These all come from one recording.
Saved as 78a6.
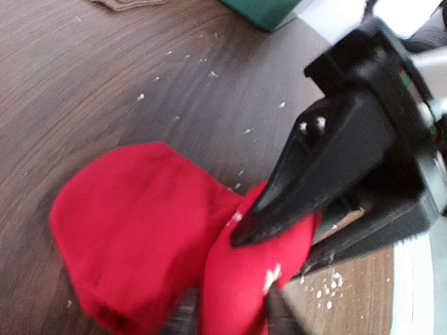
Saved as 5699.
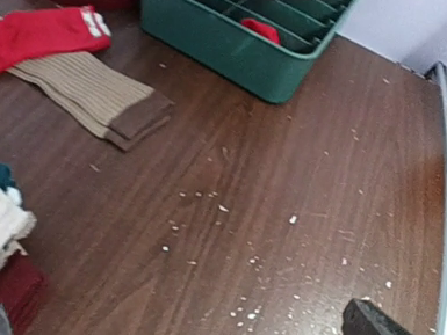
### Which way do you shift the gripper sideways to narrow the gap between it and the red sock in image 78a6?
left

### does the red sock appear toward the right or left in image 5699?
left

